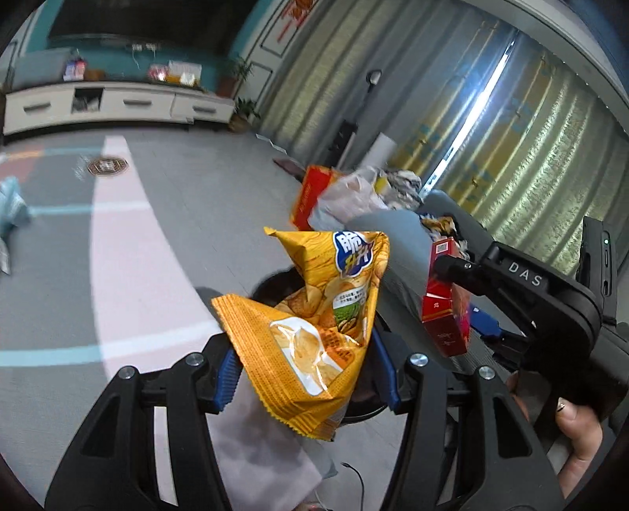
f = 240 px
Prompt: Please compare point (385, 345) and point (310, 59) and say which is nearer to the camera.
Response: Point (385, 345).

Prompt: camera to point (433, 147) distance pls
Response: 1.5 metres.

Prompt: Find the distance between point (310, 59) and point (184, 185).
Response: 2.0 metres.

